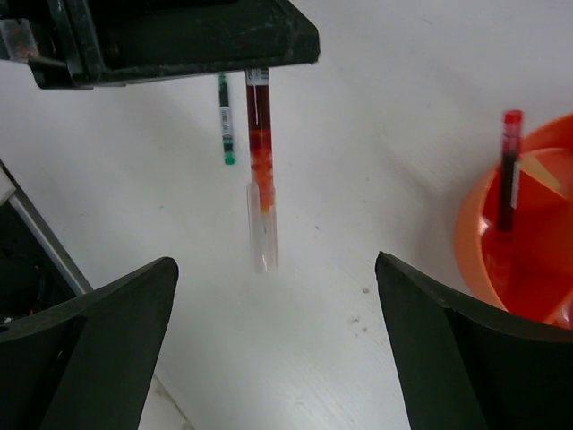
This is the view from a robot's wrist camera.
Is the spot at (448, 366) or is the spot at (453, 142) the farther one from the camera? Of the spot at (448, 366) and the spot at (453, 142), the one with the larger depth is the spot at (453, 142).
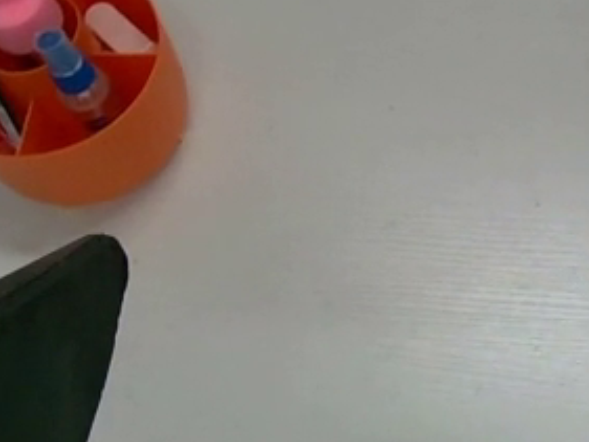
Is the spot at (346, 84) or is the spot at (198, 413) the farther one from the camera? Of the spot at (346, 84) and the spot at (198, 413), the one with the larger depth is the spot at (346, 84).
